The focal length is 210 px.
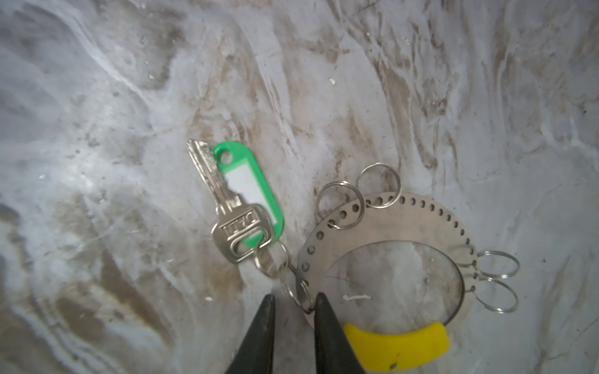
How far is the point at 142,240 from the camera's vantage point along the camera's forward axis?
8.5 centimetres

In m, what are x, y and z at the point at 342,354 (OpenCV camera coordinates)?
(0.014, 0.047, 0.062)

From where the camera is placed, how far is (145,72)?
0.086m

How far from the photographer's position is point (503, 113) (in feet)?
0.520

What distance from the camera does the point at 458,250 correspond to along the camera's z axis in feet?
0.466

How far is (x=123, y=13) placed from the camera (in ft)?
0.273

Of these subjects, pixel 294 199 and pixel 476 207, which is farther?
pixel 476 207

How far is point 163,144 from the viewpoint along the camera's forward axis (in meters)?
0.088

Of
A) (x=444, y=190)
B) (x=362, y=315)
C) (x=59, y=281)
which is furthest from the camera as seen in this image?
(x=444, y=190)

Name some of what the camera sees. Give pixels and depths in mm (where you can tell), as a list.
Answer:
- marble desk (97, 97): 81 mm
- silvery green-tagged key (241, 231): 95 mm
- flat grey yellow-sleeved keyring (388, 223)

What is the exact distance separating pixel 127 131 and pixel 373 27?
0.135 m

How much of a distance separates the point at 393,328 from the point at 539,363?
0.160m

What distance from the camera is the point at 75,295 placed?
0.078 m

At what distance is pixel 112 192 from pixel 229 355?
82mm

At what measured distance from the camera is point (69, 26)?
78mm

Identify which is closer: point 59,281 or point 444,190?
point 59,281

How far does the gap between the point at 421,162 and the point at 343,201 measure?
6.0 cm

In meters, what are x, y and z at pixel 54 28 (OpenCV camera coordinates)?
(-0.088, -0.054, 0.077)
